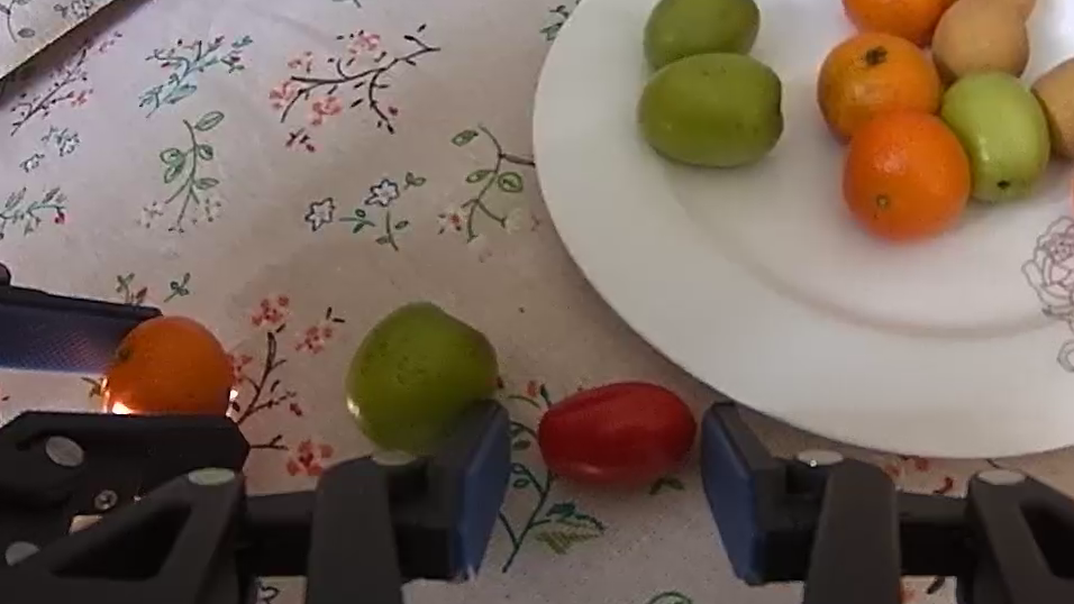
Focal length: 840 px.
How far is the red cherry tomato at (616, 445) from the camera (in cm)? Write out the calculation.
Physical span ≈ 2.1 cm
Edge pixels: (616, 382), (616, 488)
Apparent span = 488 - 382 = 106 px
Distance = focal length * physical span / apparent span = 840 * 2.1 / 106 = 16.6 cm
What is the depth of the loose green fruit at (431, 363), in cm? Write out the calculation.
Physical span ≈ 3.1 cm
Edge pixels: (360, 428), (473, 327)
Apparent span = sqrt((473 - 360)^2 + (428 - 327)^2) = 152 px
Distance = focal length * physical span / apparent span = 840 * 3.1 / 152 = 17.1 cm
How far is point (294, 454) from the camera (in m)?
0.182
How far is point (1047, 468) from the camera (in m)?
0.155
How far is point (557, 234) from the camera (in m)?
0.208
